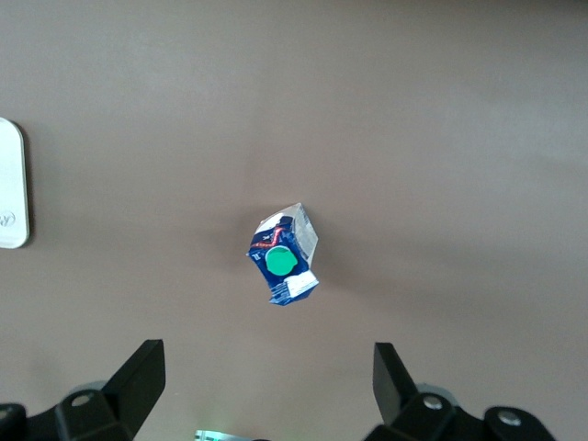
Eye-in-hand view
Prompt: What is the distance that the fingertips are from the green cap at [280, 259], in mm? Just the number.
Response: 233

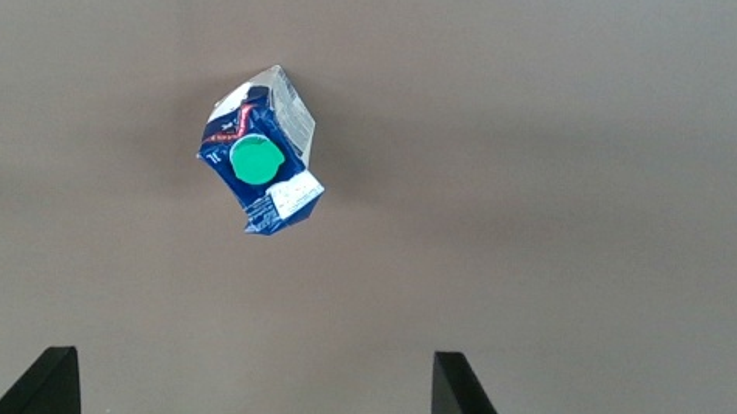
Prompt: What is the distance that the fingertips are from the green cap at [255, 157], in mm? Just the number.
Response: 235

